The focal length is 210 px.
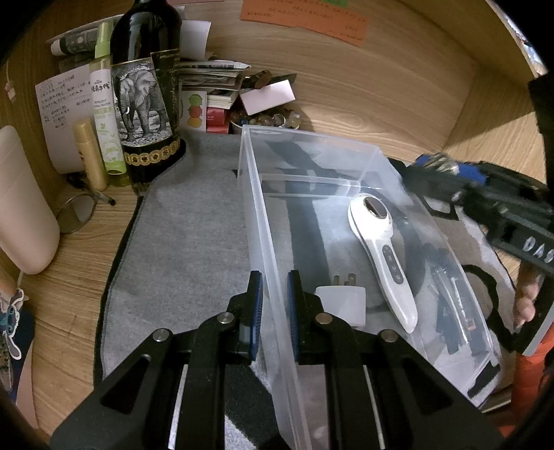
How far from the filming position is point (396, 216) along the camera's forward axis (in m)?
0.200

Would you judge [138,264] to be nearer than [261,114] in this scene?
Yes

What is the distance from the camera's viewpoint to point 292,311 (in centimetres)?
8.7

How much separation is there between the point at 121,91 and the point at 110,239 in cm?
14.9

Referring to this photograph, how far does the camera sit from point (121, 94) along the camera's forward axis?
0.399ft

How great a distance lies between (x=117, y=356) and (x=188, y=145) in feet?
0.750

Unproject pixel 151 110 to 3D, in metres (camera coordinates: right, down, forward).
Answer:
(-0.112, -0.102, 0.147)

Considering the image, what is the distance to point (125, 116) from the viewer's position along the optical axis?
5.45 inches

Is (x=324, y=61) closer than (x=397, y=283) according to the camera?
No

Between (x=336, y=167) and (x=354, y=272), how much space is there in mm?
124

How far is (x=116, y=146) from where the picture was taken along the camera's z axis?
0.186 m

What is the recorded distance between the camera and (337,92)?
32.3 cm

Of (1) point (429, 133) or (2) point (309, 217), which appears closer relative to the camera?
(2) point (309, 217)

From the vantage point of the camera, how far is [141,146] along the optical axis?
166 millimetres

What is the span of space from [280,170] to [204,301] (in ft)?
0.516

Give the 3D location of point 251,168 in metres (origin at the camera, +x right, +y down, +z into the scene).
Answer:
(-0.018, -0.039, 0.145)

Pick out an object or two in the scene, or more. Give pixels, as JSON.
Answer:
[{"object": "clear bin", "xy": [346, 166]}]

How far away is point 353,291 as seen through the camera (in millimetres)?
137
